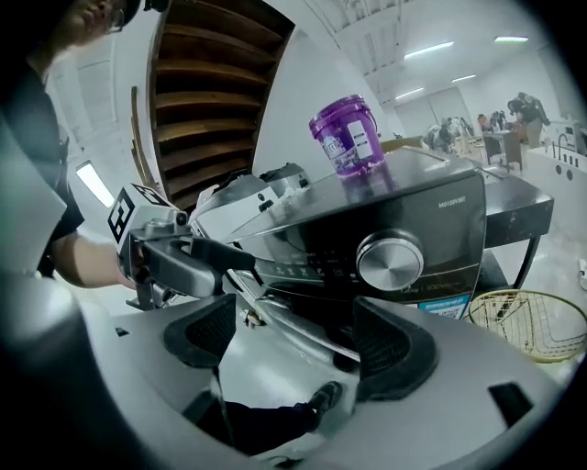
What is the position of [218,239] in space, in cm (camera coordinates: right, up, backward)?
(-40.8, -4.1, -70.0)

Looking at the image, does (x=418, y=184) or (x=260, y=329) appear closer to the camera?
(x=418, y=184)

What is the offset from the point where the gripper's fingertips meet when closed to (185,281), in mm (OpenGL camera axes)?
(-81, 12, 14)

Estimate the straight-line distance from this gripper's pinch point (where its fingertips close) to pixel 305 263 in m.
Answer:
0.086

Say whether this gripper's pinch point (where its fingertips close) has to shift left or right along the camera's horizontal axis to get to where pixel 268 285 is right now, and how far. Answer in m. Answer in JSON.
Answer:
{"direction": "left", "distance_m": 0.052}

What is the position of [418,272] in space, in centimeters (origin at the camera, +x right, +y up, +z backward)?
(11.3, -3.7, -9.7)

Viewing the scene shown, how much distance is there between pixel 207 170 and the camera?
1401mm

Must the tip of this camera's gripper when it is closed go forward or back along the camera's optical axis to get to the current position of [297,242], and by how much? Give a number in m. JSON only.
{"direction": "forward", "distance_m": 0.072}

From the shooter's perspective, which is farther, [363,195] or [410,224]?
[363,195]

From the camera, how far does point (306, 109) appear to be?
1.159 meters

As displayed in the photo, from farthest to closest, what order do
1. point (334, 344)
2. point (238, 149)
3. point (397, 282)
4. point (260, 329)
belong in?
point (238, 149) → point (260, 329) → point (334, 344) → point (397, 282)

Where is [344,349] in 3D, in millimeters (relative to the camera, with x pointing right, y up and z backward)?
(89, -206, -191)

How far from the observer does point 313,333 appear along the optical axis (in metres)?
0.216

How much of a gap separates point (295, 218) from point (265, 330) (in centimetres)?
123.5

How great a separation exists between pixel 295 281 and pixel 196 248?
0.160 m

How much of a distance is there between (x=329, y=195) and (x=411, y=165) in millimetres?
128

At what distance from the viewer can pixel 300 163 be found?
150.1 cm

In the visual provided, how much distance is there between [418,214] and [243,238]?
267 mm

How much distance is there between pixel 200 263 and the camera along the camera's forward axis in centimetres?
10.3

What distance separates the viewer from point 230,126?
120.0cm

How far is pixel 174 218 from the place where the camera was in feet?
0.488

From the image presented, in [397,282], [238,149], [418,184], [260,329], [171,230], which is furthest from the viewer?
[238,149]

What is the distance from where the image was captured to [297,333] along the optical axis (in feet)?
0.823

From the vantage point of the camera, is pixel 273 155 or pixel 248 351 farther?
pixel 273 155

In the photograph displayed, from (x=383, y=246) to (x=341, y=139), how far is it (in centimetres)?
27.5

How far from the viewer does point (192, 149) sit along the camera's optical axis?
1085mm

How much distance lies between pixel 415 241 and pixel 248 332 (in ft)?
4.669
